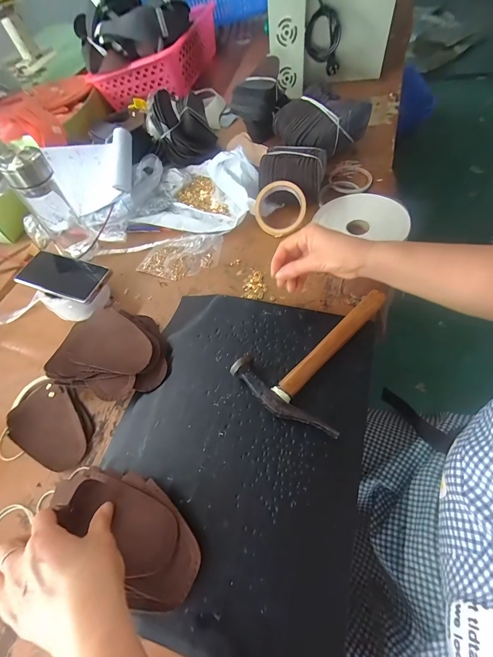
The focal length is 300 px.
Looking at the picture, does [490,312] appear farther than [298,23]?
No

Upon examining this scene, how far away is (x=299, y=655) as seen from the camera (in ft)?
0.901

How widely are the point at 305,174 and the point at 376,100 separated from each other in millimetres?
436

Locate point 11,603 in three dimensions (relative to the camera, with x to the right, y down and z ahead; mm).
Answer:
(-185, 216, 234)

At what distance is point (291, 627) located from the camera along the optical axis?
11.21 inches

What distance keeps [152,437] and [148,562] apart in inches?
5.21

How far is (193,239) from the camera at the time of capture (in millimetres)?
568

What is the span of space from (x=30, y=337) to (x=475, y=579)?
653 mm

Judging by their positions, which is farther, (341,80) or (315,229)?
(341,80)

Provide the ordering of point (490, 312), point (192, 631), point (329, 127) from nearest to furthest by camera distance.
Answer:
point (192, 631), point (490, 312), point (329, 127)

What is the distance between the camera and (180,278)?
55.1cm

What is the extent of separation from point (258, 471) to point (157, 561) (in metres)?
0.134

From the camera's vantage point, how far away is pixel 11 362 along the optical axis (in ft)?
1.659

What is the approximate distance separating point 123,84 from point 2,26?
27.79 inches

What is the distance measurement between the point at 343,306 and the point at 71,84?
1.070 m

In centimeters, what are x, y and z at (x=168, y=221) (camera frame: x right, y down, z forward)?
(-16.0, -21.9, 60.5)

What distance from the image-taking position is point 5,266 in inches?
26.33

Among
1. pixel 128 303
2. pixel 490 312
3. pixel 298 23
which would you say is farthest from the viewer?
pixel 298 23

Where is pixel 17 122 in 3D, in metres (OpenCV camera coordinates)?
(-0.584, -0.526, 0.758)

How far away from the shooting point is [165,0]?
762 mm

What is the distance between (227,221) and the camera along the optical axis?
60.3 centimetres

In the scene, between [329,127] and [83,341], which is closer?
[83,341]

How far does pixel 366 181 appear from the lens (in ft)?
2.004
